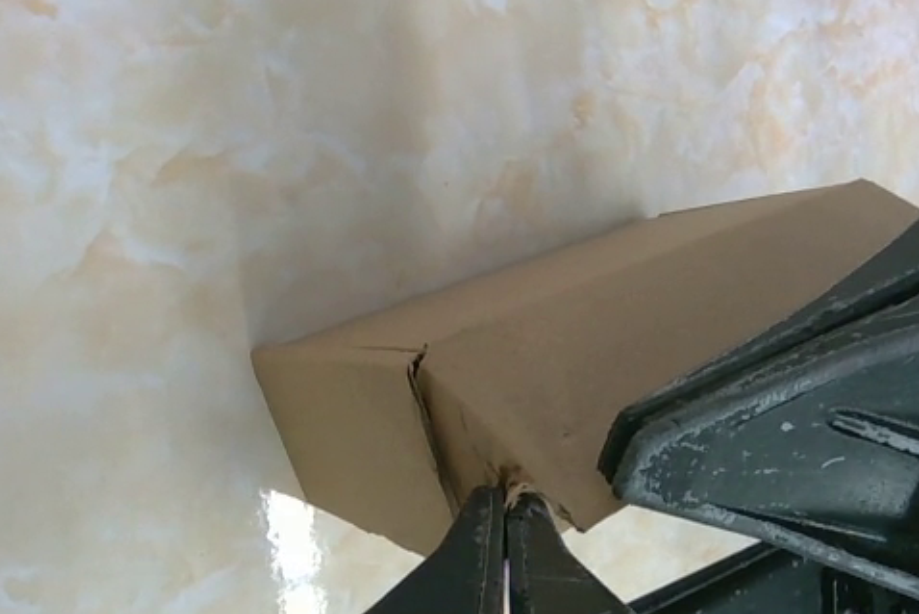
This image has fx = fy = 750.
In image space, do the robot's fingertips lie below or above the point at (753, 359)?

below

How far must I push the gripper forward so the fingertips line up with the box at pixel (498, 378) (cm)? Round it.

2 cm

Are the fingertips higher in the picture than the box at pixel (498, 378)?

no

